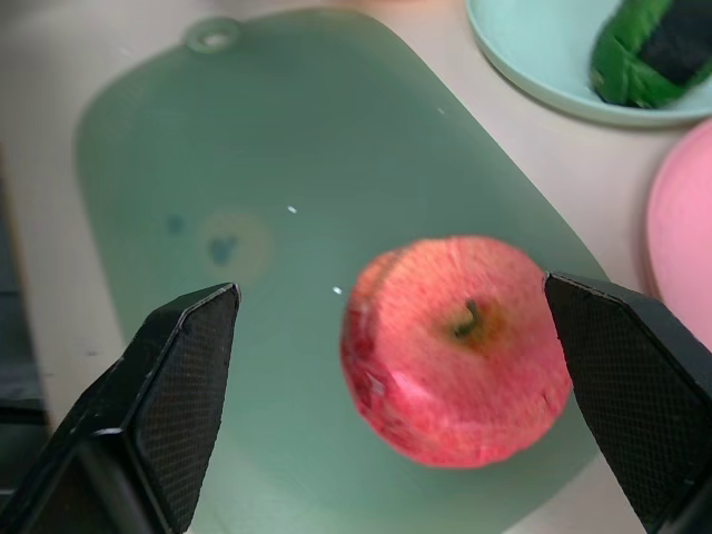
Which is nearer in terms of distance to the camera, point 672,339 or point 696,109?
point 672,339

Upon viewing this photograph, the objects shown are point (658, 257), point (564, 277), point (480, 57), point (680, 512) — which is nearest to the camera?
point (680, 512)

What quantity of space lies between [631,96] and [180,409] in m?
0.267

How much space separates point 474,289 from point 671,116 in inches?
7.18

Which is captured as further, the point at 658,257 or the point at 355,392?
the point at 658,257

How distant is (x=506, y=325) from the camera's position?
0.442 ft

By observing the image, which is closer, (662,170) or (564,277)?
(564,277)

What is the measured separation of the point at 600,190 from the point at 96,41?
1.086ft

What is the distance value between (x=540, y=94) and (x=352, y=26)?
5.14 inches

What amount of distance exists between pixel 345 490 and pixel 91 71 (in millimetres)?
293

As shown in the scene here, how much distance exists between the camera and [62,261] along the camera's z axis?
0.224 meters

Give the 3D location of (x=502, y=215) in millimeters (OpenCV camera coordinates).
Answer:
(77, -26, 224)

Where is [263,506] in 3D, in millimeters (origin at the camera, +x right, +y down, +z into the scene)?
(-35, 95, 173)

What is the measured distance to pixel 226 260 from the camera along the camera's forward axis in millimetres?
219

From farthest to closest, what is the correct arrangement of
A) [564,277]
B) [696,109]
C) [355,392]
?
[696,109] → [355,392] → [564,277]

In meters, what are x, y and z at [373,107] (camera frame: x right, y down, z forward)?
(0.013, -0.094, 0.260)

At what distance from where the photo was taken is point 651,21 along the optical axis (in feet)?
0.690

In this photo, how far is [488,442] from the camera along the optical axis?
0.424ft

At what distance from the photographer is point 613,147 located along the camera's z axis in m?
0.239

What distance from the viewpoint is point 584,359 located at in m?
0.084

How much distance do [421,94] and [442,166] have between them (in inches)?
2.17

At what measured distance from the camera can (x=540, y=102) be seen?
257 mm

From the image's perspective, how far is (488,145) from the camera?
245mm
